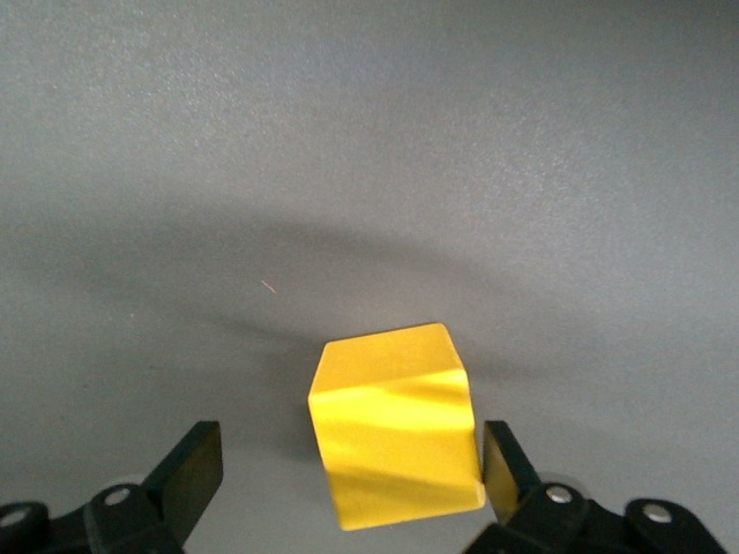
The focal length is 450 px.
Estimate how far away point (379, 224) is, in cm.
17.2
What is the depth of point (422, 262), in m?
0.175
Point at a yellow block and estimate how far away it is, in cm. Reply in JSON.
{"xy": [388, 398], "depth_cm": 13.2}
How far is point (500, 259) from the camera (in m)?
0.175
